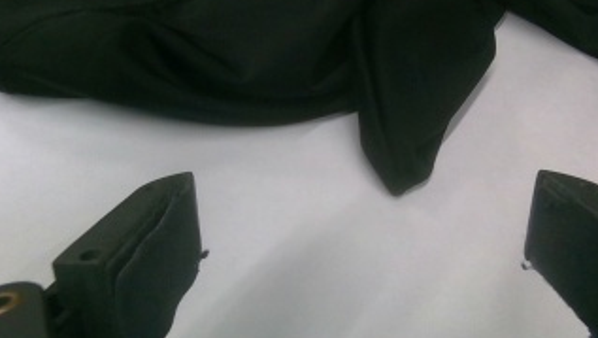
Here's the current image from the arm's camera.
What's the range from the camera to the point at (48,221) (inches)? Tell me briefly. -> Measured from the camera, the point at (48,221) is 5.8 in away.
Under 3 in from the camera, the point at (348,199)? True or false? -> false
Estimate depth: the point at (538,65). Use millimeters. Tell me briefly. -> The point at (538,65) lies at roughly 199 mm from the camera.
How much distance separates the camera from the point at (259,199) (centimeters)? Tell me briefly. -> The estimated depth of the point at (259,199) from the camera is 15.5 cm.
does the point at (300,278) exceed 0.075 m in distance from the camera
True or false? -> true
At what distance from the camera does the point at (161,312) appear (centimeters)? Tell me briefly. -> The distance between the lens and the point at (161,312) is 8.1 cm.
